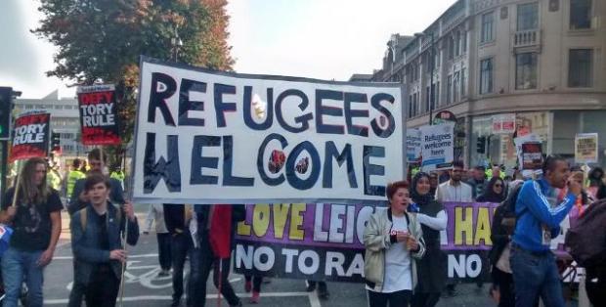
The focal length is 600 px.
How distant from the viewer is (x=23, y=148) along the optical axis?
25.1 feet

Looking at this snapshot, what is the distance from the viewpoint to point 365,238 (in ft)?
17.0

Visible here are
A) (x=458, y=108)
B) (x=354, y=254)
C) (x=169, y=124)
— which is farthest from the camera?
(x=458, y=108)

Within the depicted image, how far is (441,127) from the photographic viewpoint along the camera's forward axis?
10609mm

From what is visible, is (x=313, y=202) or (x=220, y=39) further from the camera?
(x=220, y=39)

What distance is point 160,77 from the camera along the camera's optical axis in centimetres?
535

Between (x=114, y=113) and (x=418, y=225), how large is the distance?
371cm

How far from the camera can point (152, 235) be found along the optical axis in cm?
1427

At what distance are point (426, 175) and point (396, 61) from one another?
5991 centimetres

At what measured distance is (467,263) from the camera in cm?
785

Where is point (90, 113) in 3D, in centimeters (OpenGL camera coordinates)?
(-253, 47, -712)

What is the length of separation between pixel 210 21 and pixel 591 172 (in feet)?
71.9

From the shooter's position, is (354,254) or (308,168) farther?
(354,254)

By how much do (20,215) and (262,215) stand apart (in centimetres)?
278

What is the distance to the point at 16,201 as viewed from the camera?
220 inches

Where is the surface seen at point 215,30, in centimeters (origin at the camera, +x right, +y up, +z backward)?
(-453, 636, -3102)

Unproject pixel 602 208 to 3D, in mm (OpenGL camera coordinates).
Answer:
(2350, -433, -4695)

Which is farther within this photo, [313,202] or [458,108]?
[458,108]

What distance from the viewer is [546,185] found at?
5.26m

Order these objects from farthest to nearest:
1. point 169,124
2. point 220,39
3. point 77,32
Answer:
point 220,39 > point 77,32 > point 169,124

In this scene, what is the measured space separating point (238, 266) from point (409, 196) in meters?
2.56

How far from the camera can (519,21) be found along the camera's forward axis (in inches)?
1403

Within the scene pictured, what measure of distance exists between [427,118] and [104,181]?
4828cm
